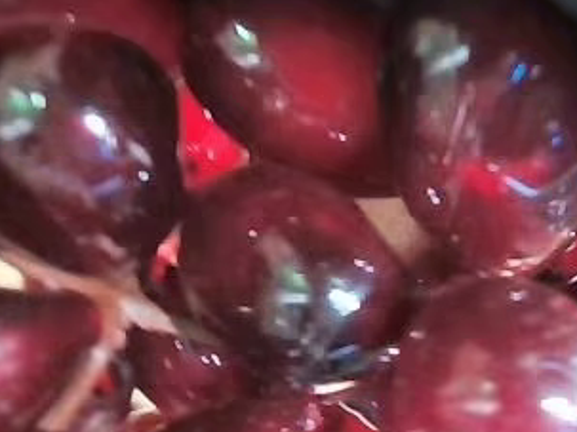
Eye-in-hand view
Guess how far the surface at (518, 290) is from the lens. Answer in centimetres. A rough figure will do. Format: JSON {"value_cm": 6}
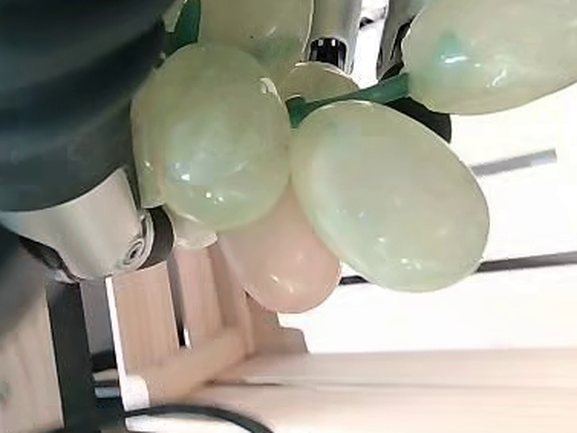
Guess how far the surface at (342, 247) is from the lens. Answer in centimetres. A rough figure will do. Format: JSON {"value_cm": 9}
